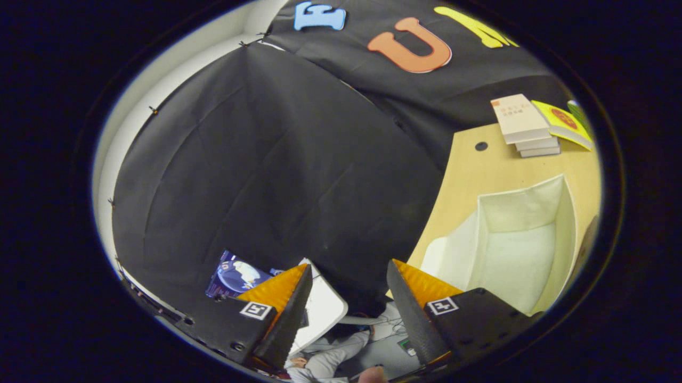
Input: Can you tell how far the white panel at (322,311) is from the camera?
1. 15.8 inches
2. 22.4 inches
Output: 2
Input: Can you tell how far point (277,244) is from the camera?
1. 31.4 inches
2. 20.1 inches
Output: 1
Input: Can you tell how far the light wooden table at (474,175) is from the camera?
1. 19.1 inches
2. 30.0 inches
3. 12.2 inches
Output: 1
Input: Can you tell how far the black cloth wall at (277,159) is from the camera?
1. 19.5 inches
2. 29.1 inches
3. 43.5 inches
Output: 2
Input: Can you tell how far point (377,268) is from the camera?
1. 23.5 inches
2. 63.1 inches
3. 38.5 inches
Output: 3
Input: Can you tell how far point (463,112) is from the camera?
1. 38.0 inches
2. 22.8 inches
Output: 2
